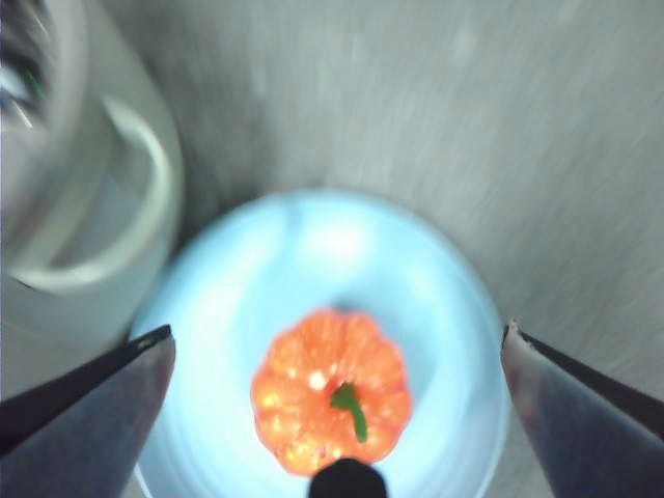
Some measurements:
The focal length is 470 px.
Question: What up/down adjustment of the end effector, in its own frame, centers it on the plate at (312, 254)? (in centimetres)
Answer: The TCP, moving up or down in the end effector's frame to center on the plate at (312, 254), needs to go 3.5 centimetres down.

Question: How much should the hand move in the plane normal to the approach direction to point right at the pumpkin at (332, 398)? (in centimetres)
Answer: You'd move 0.3 centimetres to the left and 6.5 centimetres down.

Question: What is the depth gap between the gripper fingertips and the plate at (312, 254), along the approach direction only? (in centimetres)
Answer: 15.0 centimetres ahead.

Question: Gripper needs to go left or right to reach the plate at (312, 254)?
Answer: I'd say left.

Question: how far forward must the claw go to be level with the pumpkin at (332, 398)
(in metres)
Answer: Around 0.053 metres to go.

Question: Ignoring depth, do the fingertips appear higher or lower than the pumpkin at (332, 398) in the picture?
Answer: The fingertips are higher in the picture.

